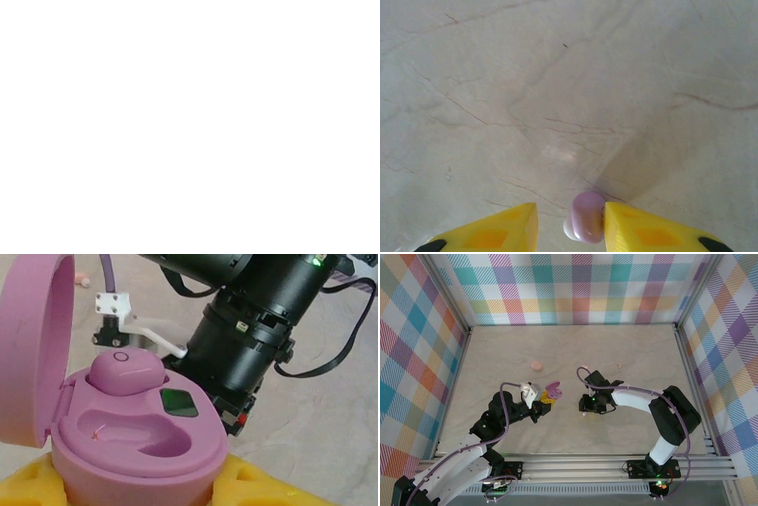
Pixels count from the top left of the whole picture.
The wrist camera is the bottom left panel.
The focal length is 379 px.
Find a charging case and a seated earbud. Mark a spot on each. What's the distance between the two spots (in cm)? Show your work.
Charging case: pixel (153, 501), depth ≈ 6.9 cm
Seated earbud: pixel (123, 372), depth ≈ 9.7 cm
Offset across the image ≈ 2.2 cm
Depth offset = 9.7 - 6.9 = 2.8 cm
Straight-line distance = sqrt(offset across the image^2 + depth offset^2) = sqrt(2.2^2 + 2.8^2) = 3.6 cm
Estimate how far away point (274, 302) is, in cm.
22.8
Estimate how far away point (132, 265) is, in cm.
58.7
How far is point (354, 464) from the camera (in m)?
0.352
